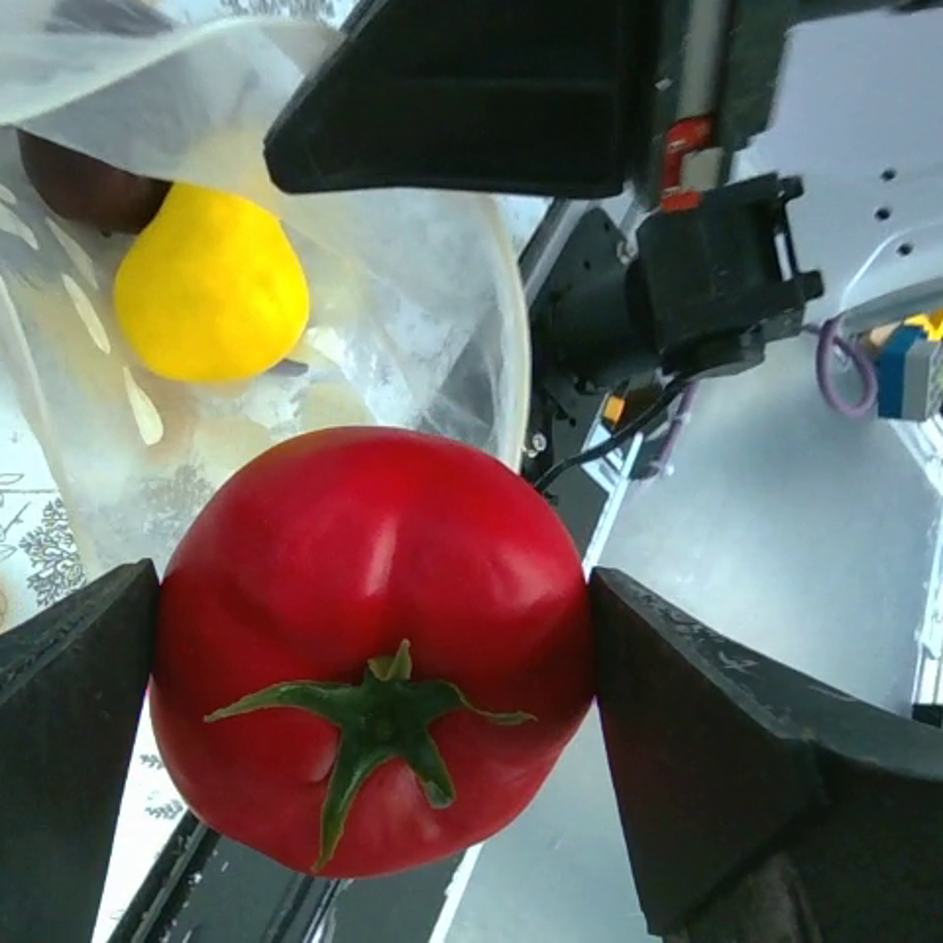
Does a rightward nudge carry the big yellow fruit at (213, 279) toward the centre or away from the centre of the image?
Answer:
Toward the centre
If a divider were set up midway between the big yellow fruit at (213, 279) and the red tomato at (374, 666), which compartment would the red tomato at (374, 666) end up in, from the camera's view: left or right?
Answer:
Right
